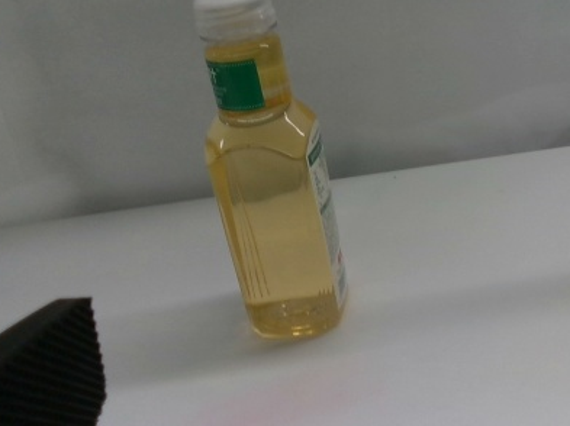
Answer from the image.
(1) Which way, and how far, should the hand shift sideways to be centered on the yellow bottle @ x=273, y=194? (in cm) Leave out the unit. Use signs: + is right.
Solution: -4.6
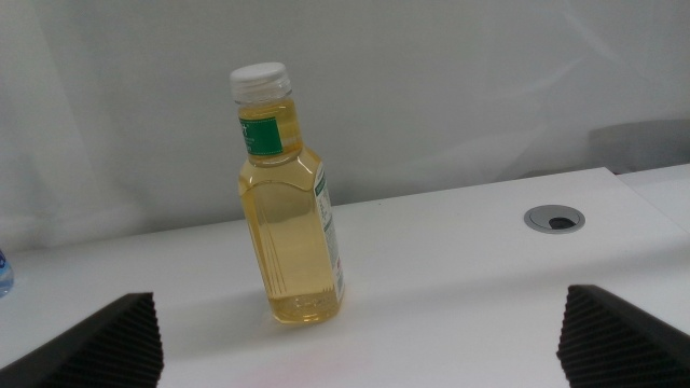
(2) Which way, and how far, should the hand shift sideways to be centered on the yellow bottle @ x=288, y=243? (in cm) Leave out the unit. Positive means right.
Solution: -4.7
